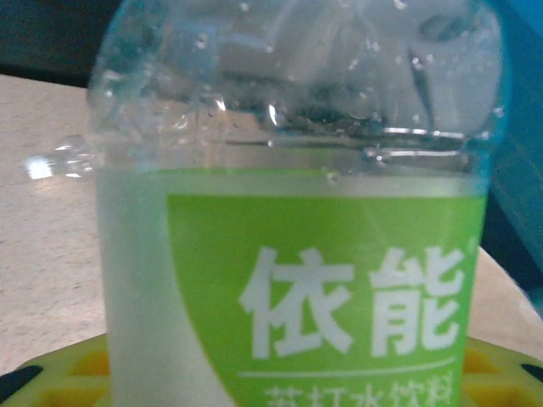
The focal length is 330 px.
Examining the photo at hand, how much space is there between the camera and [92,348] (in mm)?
68

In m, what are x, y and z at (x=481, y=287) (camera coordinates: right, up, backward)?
(0.180, -0.069, -0.283)

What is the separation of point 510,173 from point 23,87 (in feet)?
2.185

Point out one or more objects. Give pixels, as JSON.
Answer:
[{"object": "green-label bottle", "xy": [288, 254]}]

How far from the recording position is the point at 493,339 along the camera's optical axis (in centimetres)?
28.0

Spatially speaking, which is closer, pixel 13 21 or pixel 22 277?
pixel 22 277

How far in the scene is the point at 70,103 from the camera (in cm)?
53.1

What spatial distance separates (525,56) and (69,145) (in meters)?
0.529

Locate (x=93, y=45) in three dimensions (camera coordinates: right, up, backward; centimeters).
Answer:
(-27.9, 25.2, -51.2)

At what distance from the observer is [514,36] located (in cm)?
32.5

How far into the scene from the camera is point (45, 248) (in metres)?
0.408

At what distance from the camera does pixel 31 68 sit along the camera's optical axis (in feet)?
1.704

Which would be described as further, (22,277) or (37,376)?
(22,277)

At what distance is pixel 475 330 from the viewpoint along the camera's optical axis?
0.951ft

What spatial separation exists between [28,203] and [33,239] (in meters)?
0.052

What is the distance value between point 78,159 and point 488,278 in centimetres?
48.3

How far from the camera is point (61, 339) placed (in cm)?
36.8
